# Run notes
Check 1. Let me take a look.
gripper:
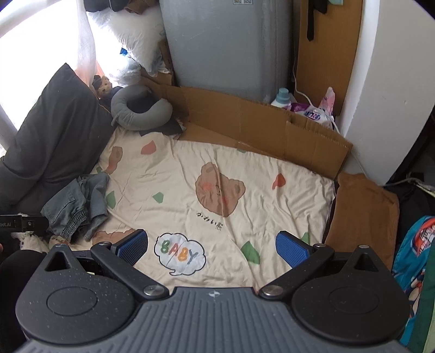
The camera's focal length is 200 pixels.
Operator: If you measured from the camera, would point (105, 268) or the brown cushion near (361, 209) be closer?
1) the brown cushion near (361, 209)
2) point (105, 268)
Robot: 2
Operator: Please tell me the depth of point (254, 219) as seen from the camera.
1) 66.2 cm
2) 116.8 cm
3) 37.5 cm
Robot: 1
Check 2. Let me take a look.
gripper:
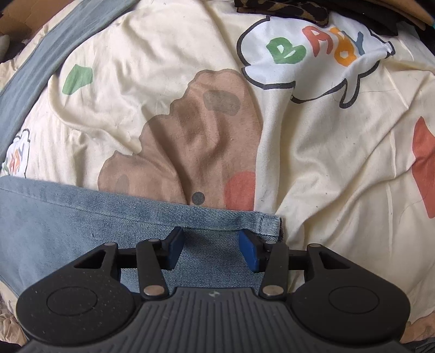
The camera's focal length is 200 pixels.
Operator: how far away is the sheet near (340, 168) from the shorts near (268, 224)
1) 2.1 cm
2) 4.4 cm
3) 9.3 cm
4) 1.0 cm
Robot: 3
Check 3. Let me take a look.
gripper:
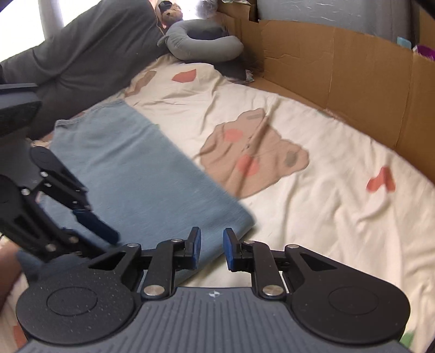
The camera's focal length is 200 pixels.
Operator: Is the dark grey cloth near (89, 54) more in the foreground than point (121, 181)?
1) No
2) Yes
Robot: 1
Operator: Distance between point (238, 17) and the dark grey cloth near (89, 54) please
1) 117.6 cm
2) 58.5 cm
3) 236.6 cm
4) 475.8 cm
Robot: 2
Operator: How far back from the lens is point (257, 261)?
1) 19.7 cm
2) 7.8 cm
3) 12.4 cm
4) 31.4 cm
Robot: 2
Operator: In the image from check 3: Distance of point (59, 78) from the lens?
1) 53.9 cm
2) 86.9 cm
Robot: 1
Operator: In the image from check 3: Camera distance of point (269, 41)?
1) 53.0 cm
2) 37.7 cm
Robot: 1
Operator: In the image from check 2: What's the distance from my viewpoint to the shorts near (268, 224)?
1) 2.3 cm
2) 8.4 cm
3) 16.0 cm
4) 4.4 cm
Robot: 3
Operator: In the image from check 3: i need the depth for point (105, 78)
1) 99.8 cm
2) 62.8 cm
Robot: 2
